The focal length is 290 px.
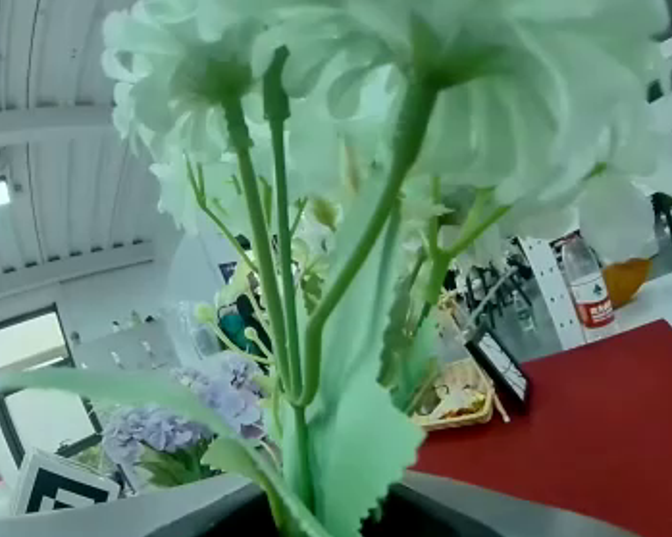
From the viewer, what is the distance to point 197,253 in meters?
3.659

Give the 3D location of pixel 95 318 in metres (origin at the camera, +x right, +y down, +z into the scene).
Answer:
(-2.512, 0.423, 2.485)

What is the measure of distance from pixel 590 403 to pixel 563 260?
1.676 feet

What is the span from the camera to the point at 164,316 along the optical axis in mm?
2918

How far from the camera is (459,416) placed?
400 mm

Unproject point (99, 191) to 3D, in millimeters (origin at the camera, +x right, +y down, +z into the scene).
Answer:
(-2002, -742, 2104)

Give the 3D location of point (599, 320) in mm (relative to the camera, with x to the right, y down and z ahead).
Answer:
(685, 104, 600)

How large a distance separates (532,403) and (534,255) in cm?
31.3

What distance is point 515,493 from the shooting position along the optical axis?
23.2cm

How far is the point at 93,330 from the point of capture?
7.923 ft

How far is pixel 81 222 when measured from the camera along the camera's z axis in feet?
7.427

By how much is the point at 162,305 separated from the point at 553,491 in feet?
11.785

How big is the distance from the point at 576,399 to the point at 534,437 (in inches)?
3.97

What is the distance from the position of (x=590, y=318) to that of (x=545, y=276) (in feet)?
0.858

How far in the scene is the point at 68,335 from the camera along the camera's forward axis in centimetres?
223.2

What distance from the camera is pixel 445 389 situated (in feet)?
1.748

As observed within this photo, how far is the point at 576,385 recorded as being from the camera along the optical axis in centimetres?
36.6

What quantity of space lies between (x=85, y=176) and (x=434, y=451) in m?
2.799
